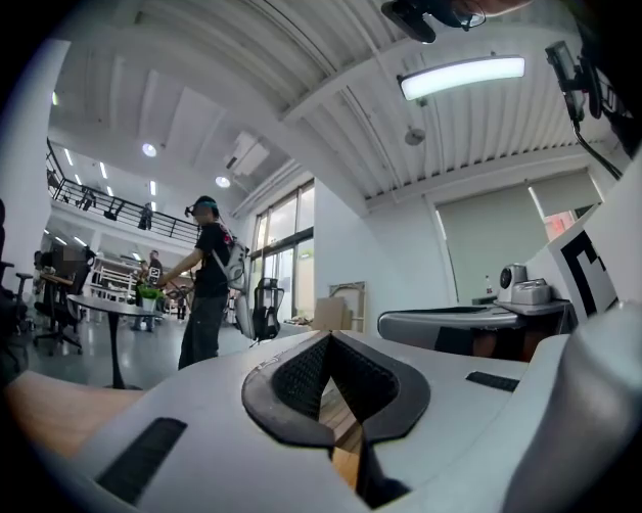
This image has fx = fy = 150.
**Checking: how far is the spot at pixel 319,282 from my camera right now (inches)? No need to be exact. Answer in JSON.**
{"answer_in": 119}

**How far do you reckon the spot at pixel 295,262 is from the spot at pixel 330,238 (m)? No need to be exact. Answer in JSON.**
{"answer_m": 1.38}

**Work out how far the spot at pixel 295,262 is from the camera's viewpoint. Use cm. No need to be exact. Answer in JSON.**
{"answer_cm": 404}

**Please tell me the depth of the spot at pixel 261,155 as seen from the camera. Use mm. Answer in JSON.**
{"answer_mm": 4126}

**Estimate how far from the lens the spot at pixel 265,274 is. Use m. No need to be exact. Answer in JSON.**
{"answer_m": 4.74}

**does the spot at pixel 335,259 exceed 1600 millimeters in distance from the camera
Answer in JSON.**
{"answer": true}

